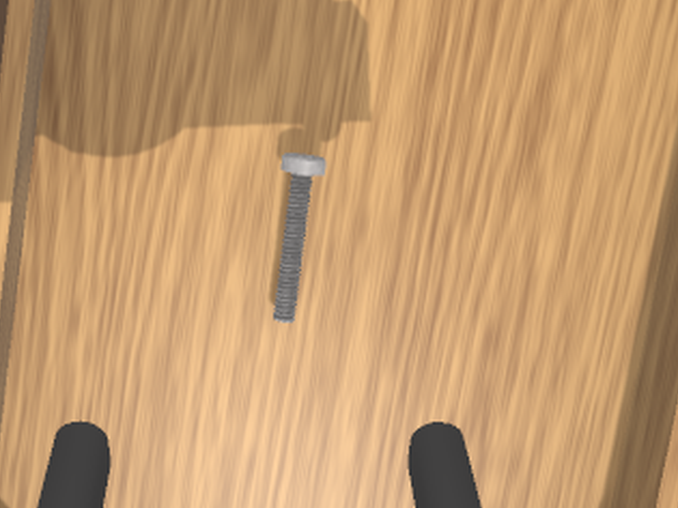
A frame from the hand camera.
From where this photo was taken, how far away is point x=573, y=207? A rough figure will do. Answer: 21 centimetres
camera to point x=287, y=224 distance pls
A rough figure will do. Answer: 19 centimetres
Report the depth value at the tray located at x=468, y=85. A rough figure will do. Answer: 20 centimetres
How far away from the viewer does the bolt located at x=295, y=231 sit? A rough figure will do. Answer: 19 centimetres
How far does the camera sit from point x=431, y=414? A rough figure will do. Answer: 21 centimetres
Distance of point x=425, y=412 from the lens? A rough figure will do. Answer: 21 centimetres
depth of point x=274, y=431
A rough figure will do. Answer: 21 centimetres
